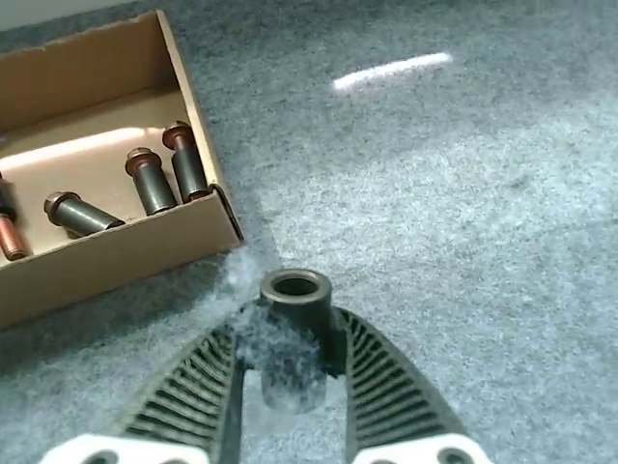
Which is the closer of the two, the box near (126, 253) or the spot at pixel (519, 106)?
=> The box near (126, 253).
Estimate the distance from the camera to the spot at pixel (518, 423). Report lengths in meters. No need to be exact.
=> Roughly 0.19 m.
What distance separates the spot at pixel (67, 228) from the box near (126, 253) in meters? No need to be exact.
=> Roughly 0.06 m.
